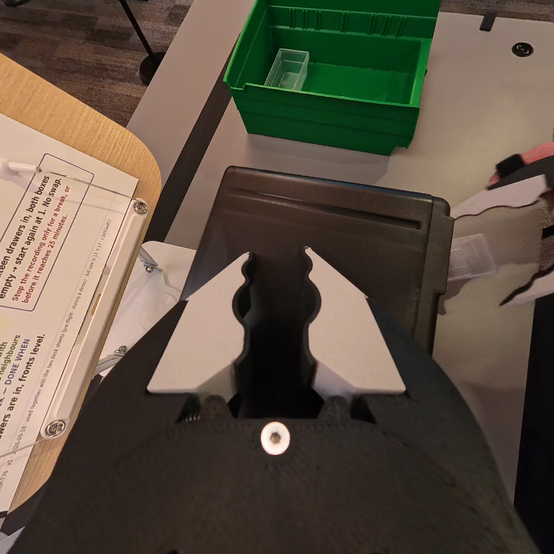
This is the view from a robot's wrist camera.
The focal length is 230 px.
How much distance separates the camera from the spot at (542,331)? (Unit: inches) Just the number. 12.6
Which has the lower depth value, the spot at (72,258) or the spot at (525,130)? spot at (72,258)
Between the spot at (132,222) and the spot at (257,531), what's closest to the camera? spot at (257,531)
